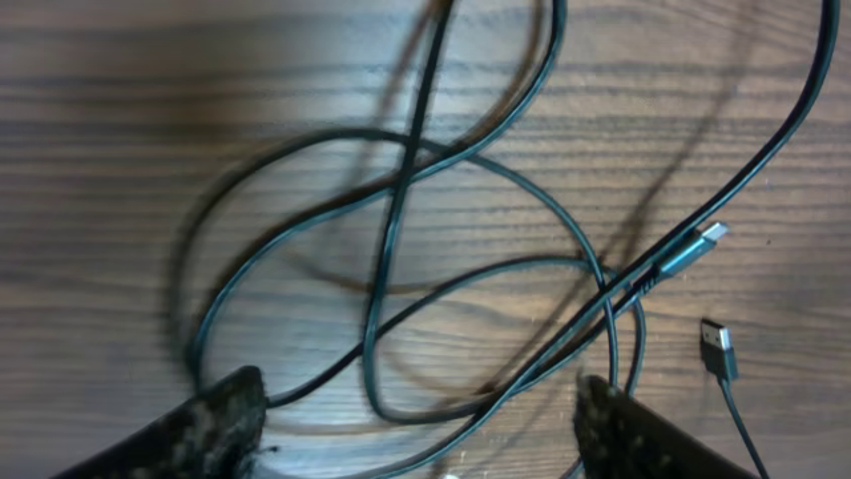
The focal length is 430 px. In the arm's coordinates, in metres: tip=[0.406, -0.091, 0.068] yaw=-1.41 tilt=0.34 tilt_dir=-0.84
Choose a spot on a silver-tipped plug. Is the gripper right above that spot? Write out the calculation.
Silver-tipped plug: pixel (701, 246)
Where the gripper would land: (366, 275)
Offset right in the image: about 0.130 m
Offset up in the image: about 0.010 m
Image right, in the arm's axes = (cos(yaw), sin(yaw)) = (cos(-1.41), sin(-1.41)) = (0.160, -0.987)
Image up, in the arm's axes = (-sin(yaw), cos(yaw)) = (0.987, 0.160)
Move = offset right * image right + offset up * image up = 0.130 * (0.160, -0.987) + 0.010 * (0.987, 0.160) = (0.031, -0.127) m
Target = tip + move = (0.406, -0.091) + (0.031, -0.127) = (0.437, -0.218) m
Length of the move = sqrt(0.031^2 + (-0.127)^2) = 0.131 m
Lined up (within 0.02 m)? 0.131 >= 0.02, so no
